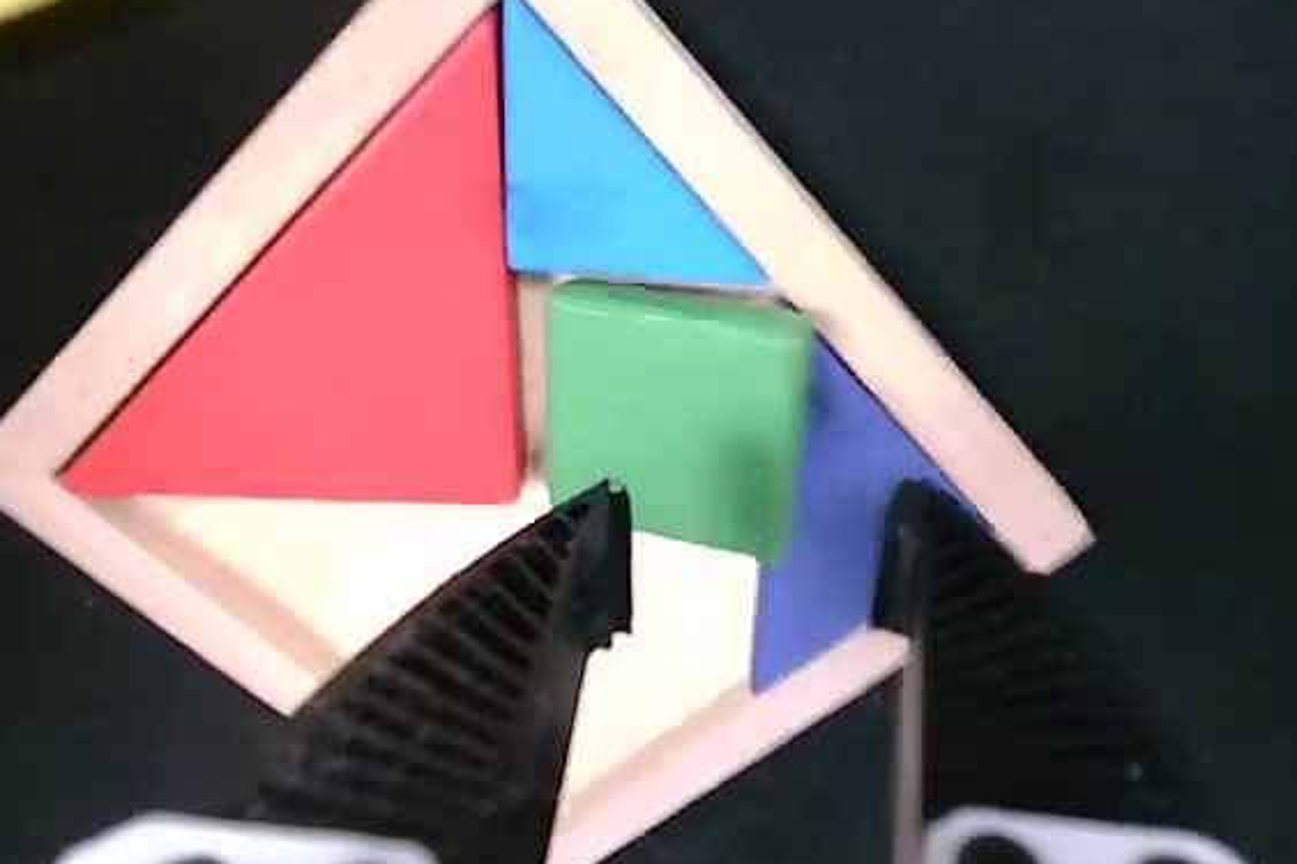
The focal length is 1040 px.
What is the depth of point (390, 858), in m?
0.074
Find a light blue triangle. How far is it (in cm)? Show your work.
Pixel: (597, 203)
Edges: (507, 252), (640, 135)
Size in the image = √((640 - 507)² + (252 - 135)²) = 177 px
Real size ≈ 2.4 cm
Depth = focal length × real size / size in the image = 1040 × 2.4 / 177 = 14.1 cm
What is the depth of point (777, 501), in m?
0.150
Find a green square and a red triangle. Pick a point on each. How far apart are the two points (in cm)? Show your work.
Green square: at (676, 388), depth ≈ 14.5 cm
Red triangle: at (346, 376), depth ≈ 15.1 cm
Gap in the image plane ≈ 4.8 cm
Depth gap = 15.1 - 14.5 = 0.6 cm
Straight-line distance = √(gap in the image plane² + depth gap²) = √(4.8² + 0.6²) = 4.8 cm
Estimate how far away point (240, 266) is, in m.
0.144
